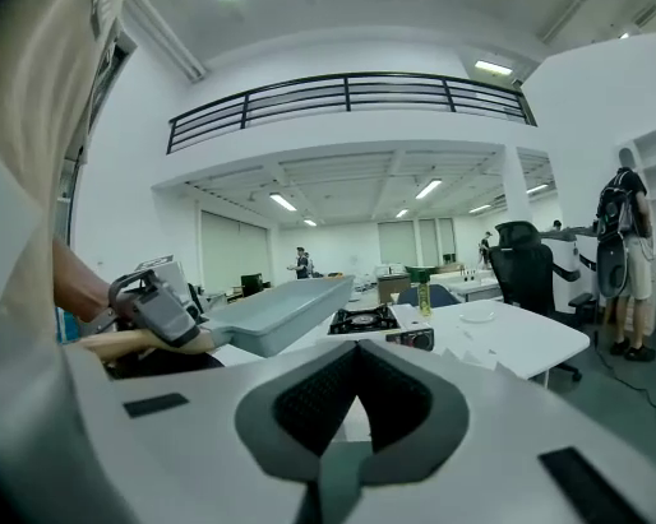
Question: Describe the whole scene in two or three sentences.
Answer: A gripper points into a large, white-walled room with tables, office chairs and a balcony with a dark railing above. On the table ahead are a portable gas stove and a large pale tray, and someone's arm with a device on it reaches in from the left. A few other people stand further back and to the right.

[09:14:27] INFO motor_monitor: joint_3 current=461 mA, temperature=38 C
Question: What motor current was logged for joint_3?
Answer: 461 mA

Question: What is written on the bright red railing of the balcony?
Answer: The railing is black, not red, and no writing is visible on it.

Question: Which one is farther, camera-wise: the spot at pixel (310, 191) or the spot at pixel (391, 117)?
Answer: spot at pixel (310, 191)

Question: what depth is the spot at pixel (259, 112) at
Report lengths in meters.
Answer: 2.25

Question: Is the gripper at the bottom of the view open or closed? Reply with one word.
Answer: Open

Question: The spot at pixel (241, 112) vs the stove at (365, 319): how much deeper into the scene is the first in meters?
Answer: 1.66

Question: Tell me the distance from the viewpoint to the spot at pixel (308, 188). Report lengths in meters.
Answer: 3.81

